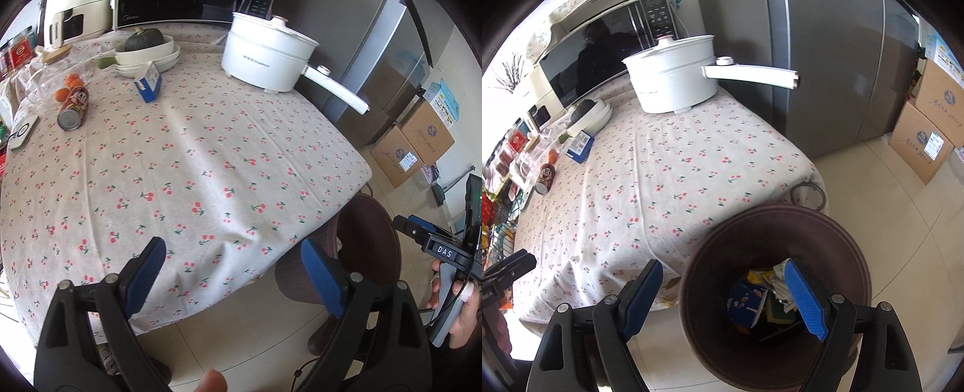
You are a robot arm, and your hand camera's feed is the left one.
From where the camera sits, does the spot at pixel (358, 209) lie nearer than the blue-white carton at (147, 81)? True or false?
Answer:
false
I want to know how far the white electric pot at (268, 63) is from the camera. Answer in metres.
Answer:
about 0.342 m
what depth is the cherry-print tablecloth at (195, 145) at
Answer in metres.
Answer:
about 0.258 m
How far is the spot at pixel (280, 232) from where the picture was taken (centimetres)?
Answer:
about 21.3 cm
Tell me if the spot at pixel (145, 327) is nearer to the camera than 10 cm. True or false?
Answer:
false
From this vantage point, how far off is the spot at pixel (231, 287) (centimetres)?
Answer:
about 21.1 cm
